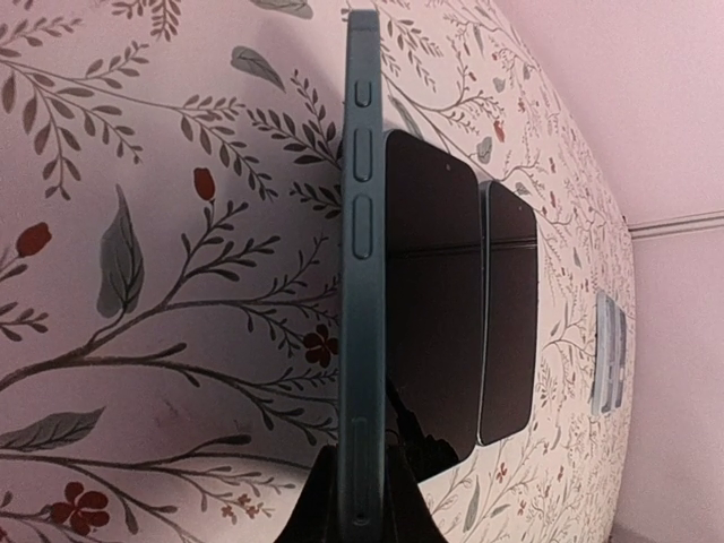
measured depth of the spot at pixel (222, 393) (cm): 10.0
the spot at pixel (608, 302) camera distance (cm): 42.8
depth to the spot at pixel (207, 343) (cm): 9.9
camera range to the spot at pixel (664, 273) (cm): 69.5
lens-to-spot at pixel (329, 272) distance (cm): 13.1
